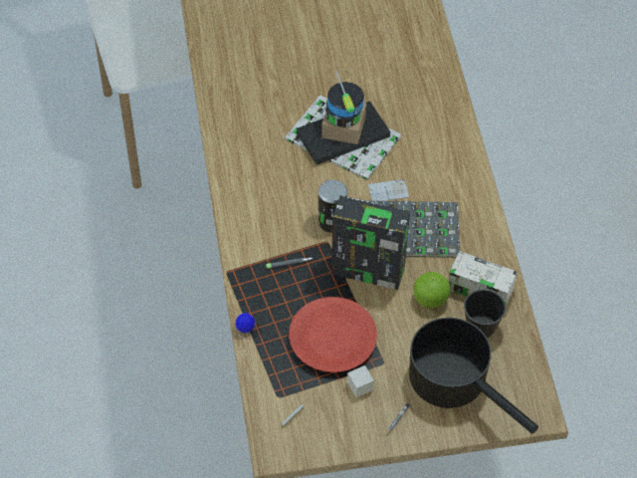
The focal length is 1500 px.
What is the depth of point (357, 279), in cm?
334.9
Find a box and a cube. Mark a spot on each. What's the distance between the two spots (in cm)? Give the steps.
Box: pixel (369, 242), depth ~ 322.4 cm
Cube: pixel (360, 381), depth ~ 315.6 cm
Offset across the image ~ 29.4 cm
Depth offset = 322.4 - 315.6 = 6.8 cm
Straight-line distance = sqrt(offset across the image**2 + depth offset**2) = sqrt(29.4**2 + 6.8**2) = 30.2 cm
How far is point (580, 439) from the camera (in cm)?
400.9
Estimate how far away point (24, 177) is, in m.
4.509
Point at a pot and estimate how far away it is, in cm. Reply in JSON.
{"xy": [455, 366], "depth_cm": 322.1}
